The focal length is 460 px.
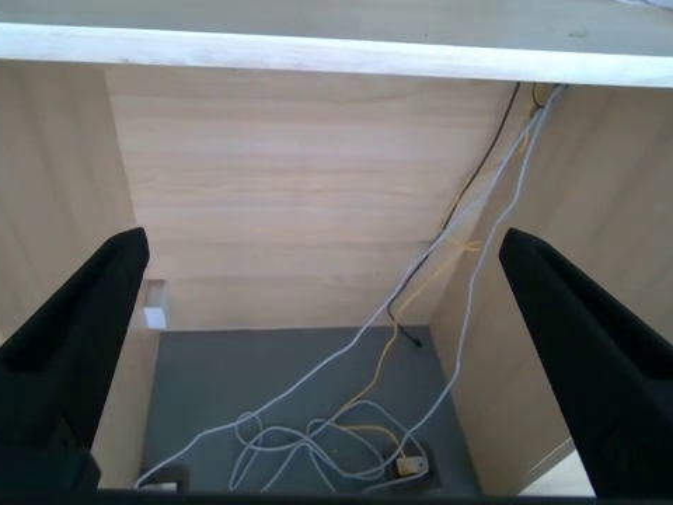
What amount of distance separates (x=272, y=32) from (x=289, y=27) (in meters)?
0.016

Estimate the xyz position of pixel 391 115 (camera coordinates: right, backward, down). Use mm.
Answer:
(100, -873, -246)

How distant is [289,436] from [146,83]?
0.813 metres

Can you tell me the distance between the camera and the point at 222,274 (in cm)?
108.6

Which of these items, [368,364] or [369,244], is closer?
[369,244]

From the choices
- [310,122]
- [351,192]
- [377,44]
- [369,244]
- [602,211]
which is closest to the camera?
[377,44]

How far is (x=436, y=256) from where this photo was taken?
3.758 feet

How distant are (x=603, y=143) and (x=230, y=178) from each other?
24.67 inches

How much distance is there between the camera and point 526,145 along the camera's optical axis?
91.2cm

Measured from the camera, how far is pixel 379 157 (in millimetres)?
933

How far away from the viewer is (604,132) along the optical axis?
75.7 cm

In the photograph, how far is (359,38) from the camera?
0.807ft

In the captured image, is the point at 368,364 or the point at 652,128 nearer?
the point at 652,128

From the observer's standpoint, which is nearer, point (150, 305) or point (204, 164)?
point (204, 164)

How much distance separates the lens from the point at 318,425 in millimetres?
1118

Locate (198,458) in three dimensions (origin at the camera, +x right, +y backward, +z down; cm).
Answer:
(-31.2, -103.4, 46.7)

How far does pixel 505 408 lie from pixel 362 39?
0.929 m

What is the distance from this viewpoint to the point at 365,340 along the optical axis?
1281 mm

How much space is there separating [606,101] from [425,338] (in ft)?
2.437

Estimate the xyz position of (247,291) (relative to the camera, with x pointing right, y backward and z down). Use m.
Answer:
(-0.218, -1.141, 0.097)

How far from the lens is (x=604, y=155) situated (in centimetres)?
75.6

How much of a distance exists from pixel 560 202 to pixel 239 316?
77.1cm

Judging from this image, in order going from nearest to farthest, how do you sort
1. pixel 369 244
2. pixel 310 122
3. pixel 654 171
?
1. pixel 654 171
2. pixel 310 122
3. pixel 369 244
